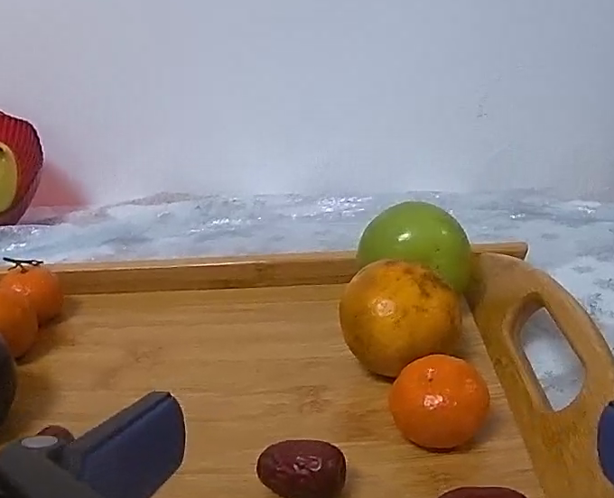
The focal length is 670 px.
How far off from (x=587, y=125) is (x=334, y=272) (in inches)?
17.60

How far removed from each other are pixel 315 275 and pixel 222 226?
183 mm

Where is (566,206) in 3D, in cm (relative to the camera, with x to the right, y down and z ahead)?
(22.6, -3.8, 55.8)

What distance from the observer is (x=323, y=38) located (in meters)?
0.677

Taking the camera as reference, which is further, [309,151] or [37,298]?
[309,151]

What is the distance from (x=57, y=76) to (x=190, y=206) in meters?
0.242

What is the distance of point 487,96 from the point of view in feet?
2.252

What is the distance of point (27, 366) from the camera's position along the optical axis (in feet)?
1.043

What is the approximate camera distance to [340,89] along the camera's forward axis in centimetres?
69.4

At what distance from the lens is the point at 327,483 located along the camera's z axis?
0.212 metres

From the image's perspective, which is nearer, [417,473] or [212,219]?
[417,473]

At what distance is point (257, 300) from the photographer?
1.217 feet

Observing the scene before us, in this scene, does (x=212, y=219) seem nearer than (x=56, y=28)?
Yes

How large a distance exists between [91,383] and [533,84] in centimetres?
56.4

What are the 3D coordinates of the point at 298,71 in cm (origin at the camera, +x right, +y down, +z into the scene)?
(-1.1, -18.6, 69.0)

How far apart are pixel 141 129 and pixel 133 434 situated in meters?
0.645

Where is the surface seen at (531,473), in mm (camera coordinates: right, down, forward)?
(78, 81, 221)

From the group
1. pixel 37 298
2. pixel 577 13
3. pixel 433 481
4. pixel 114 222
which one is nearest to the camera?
pixel 433 481

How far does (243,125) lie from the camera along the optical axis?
711 mm

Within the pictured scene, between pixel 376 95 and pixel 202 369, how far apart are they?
0.459 m

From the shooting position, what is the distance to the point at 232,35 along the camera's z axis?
0.681 metres

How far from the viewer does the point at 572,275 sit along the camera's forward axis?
39.7 cm

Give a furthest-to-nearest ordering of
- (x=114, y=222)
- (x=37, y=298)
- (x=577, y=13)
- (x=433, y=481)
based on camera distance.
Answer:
(x=577, y=13) > (x=114, y=222) > (x=37, y=298) > (x=433, y=481)
